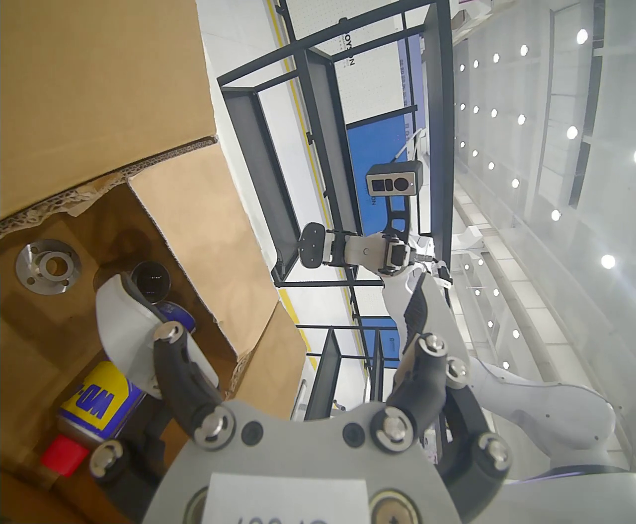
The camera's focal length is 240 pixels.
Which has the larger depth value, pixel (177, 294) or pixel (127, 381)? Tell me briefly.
It would be pixel (177, 294).

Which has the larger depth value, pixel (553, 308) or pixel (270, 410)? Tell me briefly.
It would be pixel (553, 308).

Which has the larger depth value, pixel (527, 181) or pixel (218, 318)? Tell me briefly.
It would be pixel (527, 181).

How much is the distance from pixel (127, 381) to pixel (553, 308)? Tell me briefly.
roughly 6.018 m

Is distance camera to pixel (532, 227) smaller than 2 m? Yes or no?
No.

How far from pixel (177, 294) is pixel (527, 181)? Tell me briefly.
I get 5.669 m.

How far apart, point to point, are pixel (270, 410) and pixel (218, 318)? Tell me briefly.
The distance is about 0.145 m.

